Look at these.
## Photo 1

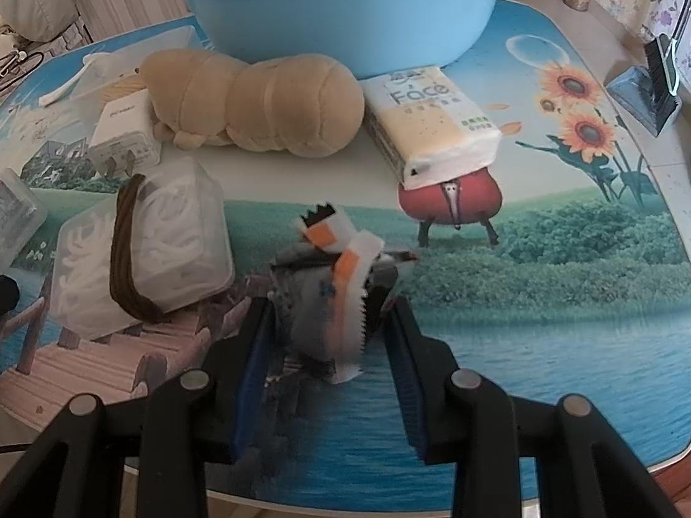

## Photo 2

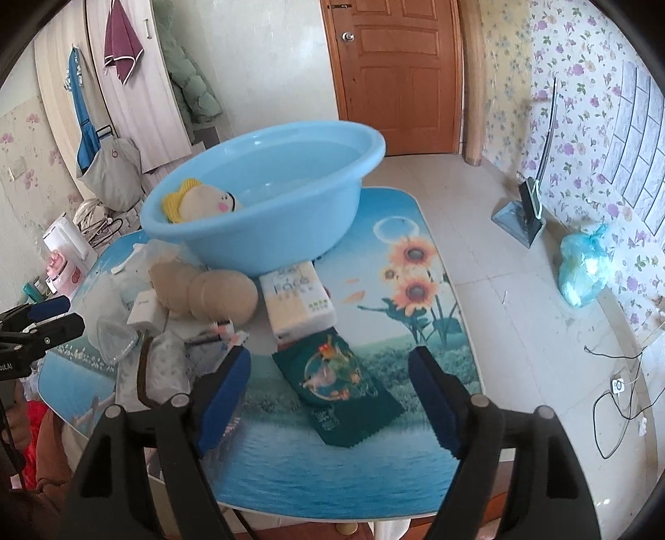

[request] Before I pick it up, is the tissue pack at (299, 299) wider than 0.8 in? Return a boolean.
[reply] True
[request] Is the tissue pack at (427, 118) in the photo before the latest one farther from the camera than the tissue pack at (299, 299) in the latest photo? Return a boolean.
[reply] False
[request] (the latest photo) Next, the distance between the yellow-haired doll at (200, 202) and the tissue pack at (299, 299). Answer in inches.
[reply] 5.6
